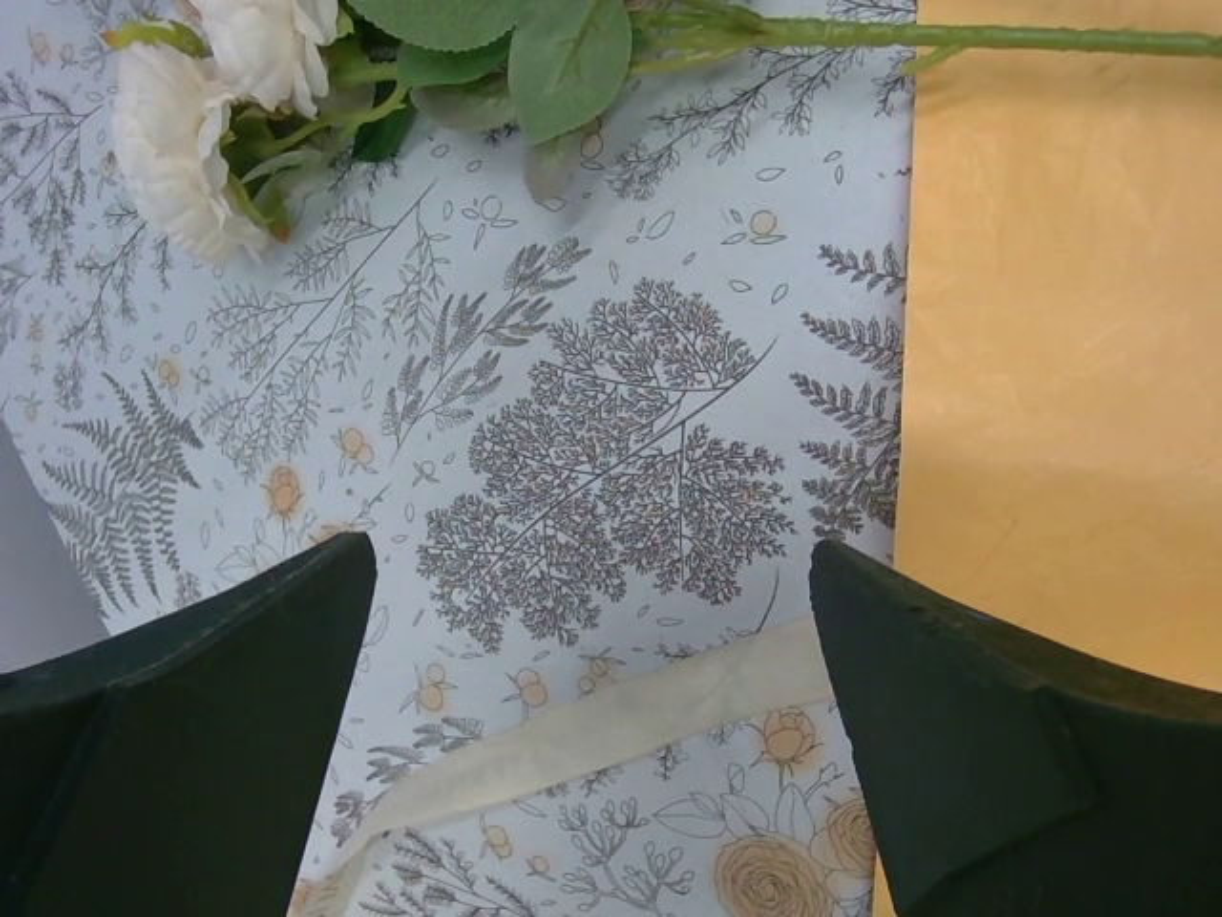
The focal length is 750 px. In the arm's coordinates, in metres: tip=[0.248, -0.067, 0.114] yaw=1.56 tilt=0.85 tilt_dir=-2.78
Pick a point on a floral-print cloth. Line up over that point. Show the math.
Floral-print cloth: at (592, 411)
Where the gripper would land: (711, 492)
Offset right in the image ≈ -0.041 m
Offset up in the image ≈ 0.026 m
Image right, in the arm's axes = (cos(yaw), sin(yaw)) = (cos(1.56), sin(1.56)) = (0.011, 1.000)
Image up, in the arm's axes = (-sin(yaw), cos(yaw)) = (-1.000, 0.011)
Move = offset right * image right + offset up * image up = -0.041 * (0.011, 1.000) + 0.026 * (-1.000, 0.011) = (-0.026, -0.041) m
New position = tip + move = (0.248, -0.067) + (-0.026, -0.041) = (0.222, -0.108) m
Distance to move = sqrt((-0.026)^2 + (-0.041)^2) = 0.049 m
Lined up already (within 0.02 m)? 0.049 >= 0.02, so no
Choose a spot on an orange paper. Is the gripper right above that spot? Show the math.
Orange paper: at (1062, 463)
Where the gripper would land: (711, 492)
Offset right in the image ≈ 0.096 m
Offset up in the image ≈ 0.015 m
Image right, in the arm's axes = (cos(yaw), sin(yaw)) = (cos(1.56), sin(1.56)) = (0.011, 1.000)
Image up, in the arm's axes = (-sin(yaw), cos(yaw)) = (-1.000, 0.011)
Move = offset right * image right + offset up * image up = 0.096 * (0.011, 1.000) + 0.015 * (-1.000, 0.011) = (-0.014, 0.096) m
New position = tip + move = (0.248, -0.067) + (-0.014, 0.096) = (0.234, 0.029) m
Distance to move = sqrt((-0.014)^2 + 0.096^2) = 0.097 m
Lined up (within 0.02 m)? 0.097 >= 0.02, so no
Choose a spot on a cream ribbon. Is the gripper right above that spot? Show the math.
Cream ribbon: at (770, 669)
Where the gripper would land: (711, 492)
Offset right in the image ≈ 0.020 m
Offset up in the image ≈ -0.056 m
Image right, in the arm's axes = (cos(yaw), sin(yaw)) = (cos(1.56), sin(1.56)) = (0.011, 1.000)
Image up, in the arm's axes = (-sin(yaw), cos(yaw)) = (-1.000, 0.011)
Move = offset right * image right + offset up * image up = 0.020 * (0.011, 1.000) + (-0.056) * (-1.000, 0.011) = (0.056, 0.019) m
New position = tip + move = (0.248, -0.067) + (0.056, 0.019) = (0.304, -0.048) m
Distance to move = sqrt(0.056^2 + 0.019^2) = 0.059 m
Lined up (within 0.02 m)? 0.059 >= 0.02, so no
